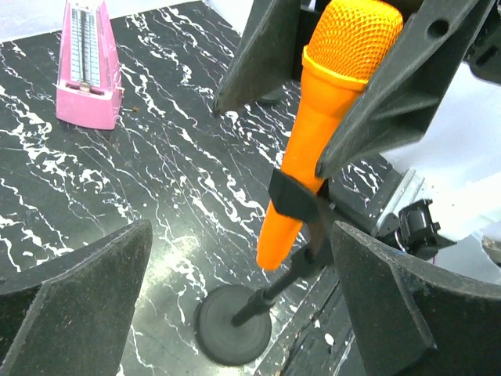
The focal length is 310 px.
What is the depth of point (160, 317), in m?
0.415
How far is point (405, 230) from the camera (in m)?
0.521
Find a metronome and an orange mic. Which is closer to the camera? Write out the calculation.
Metronome: at (89, 90), depth: about 48.7 cm
Orange mic: at (355, 33), depth: about 14.7 cm
Compare the depths: 14.7 < 48.7
Answer: orange mic
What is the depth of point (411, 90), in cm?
16.5
